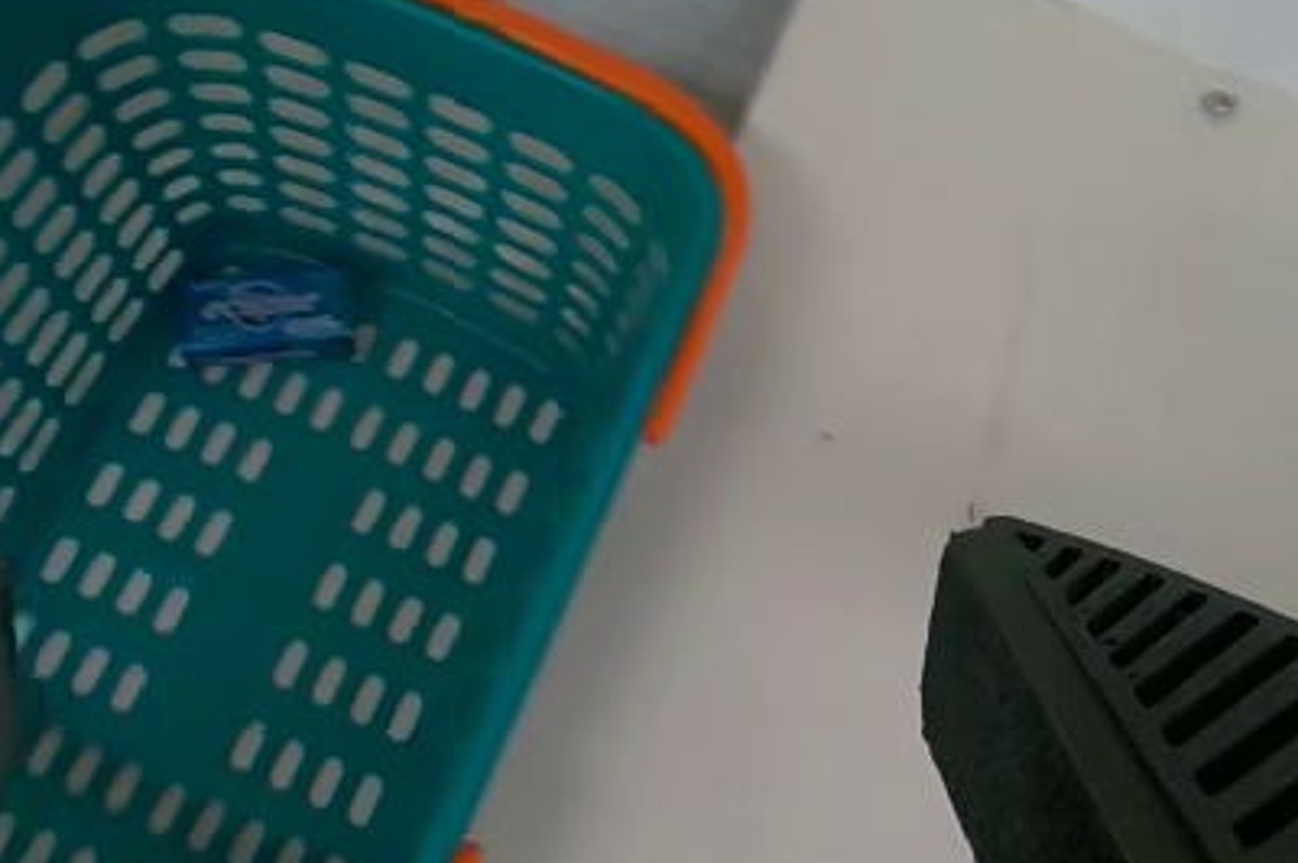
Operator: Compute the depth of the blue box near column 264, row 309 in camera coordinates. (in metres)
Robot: 0.566 metres
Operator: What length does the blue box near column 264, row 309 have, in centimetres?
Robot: 8.3 centimetres
